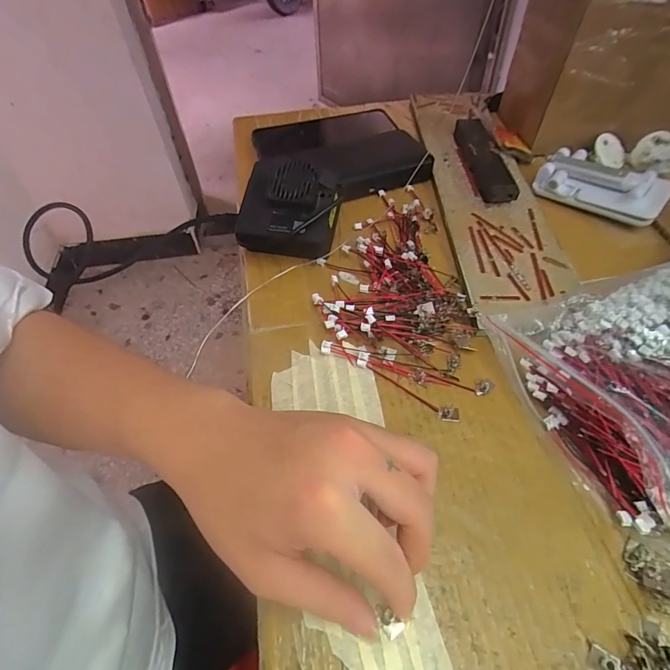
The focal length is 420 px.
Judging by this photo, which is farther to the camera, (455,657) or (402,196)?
(402,196)

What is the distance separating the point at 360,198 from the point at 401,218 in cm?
5.4

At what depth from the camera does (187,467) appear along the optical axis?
0.203 meters

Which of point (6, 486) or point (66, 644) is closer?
point (6, 486)

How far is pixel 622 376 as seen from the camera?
250 mm

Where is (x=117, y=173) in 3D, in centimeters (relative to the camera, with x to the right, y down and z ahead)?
(-71.9, -53.4, 139.1)

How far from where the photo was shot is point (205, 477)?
199 mm

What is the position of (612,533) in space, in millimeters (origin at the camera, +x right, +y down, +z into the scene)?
(149, 106, 226)

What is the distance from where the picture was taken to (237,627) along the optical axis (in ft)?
2.011

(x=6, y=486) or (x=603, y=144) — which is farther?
(x=603, y=144)

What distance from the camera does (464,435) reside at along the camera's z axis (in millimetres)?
266

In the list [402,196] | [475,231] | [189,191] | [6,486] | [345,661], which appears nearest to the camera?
[345,661]

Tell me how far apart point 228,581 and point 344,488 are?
0.593 m

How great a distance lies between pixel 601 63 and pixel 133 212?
1442 mm

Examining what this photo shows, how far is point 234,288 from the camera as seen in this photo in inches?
58.20

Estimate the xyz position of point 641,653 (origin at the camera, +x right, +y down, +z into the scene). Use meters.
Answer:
(0.138, 0.144, 0.190)

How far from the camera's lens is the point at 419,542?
0.195 meters

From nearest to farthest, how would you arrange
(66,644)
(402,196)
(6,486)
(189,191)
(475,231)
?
(6,486), (66,644), (475,231), (402,196), (189,191)

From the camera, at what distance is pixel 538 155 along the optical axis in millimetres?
478

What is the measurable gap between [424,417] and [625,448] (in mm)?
111

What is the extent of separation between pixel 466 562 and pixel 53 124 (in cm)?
160.2

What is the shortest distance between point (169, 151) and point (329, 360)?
53.12 inches

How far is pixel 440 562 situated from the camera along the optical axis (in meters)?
0.220
